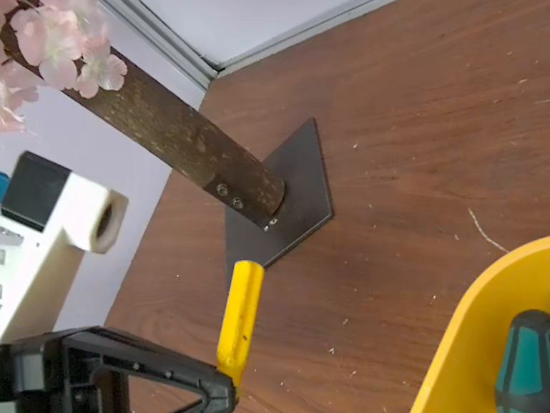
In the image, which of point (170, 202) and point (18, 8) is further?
point (170, 202)

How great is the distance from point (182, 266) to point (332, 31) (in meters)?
0.33

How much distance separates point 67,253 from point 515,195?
0.905 ft

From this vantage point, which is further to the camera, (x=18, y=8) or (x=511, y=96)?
(x=511, y=96)

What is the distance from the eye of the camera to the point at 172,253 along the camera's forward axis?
26.08 inches

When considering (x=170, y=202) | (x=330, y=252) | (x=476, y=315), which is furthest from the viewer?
(x=170, y=202)

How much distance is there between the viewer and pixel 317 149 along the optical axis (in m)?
0.51

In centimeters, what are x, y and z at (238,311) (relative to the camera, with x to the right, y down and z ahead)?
(-1.8, 5.2, 24.2)

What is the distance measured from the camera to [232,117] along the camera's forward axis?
72.2 cm

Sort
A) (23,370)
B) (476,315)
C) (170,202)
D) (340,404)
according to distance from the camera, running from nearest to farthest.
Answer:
(23,370)
(476,315)
(340,404)
(170,202)

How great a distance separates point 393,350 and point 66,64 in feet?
0.90

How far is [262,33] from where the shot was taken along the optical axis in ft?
2.39

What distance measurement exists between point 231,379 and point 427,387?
0.10m

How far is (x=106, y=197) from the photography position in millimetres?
240

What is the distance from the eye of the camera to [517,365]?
0.20 m

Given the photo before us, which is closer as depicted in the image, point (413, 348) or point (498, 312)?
point (498, 312)

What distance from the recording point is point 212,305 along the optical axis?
0.52 meters

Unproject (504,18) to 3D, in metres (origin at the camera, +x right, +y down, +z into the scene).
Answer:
(0.186, -0.137, 0.410)

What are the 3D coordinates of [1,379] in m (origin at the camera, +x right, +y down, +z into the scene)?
(-0.115, 0.068, 0.195)

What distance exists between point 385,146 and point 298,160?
115 millimetres

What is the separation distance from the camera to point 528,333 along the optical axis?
19.9 cm

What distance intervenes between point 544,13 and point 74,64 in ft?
1.11

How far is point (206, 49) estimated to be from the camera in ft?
2.70
